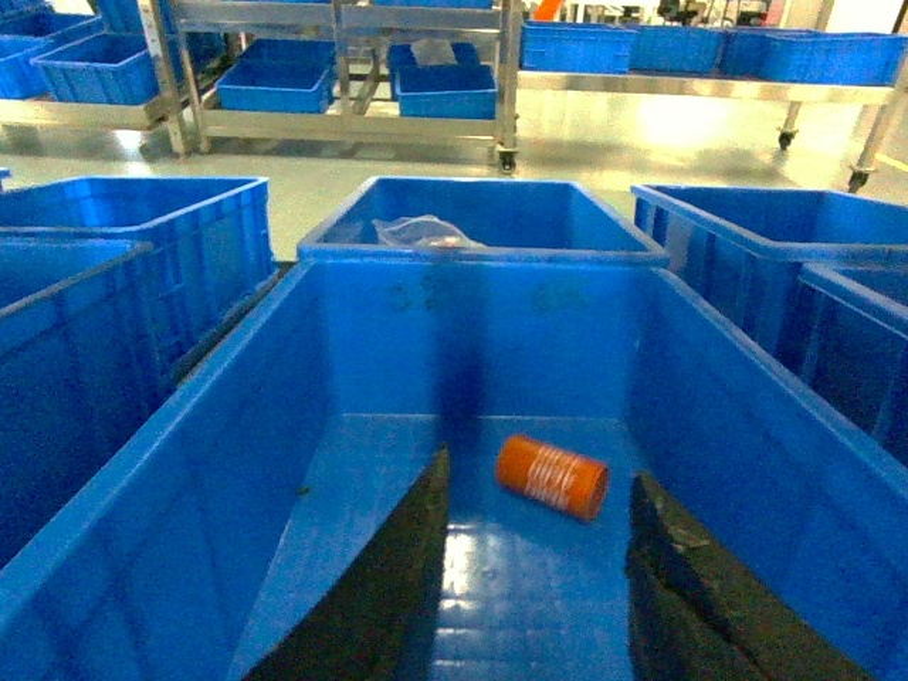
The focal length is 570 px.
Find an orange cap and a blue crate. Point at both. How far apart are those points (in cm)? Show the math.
Orange cap: pixel (569, 481), depth ≈ 41.2 cm
Blue crate: pixel (203, 223), depth ≈ 71.3 cm
Difference in the image plane ≈ 47.8 cm
Depth difference = 71.3 - 41.2 = 30.1 cm
Straight-line distance = √(difference in the image plane² + depth difference²) = √(47.8² + 30.1²) = 56.5 cm
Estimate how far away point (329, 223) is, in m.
0.604
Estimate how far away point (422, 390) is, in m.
0.541
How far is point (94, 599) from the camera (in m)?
0.195
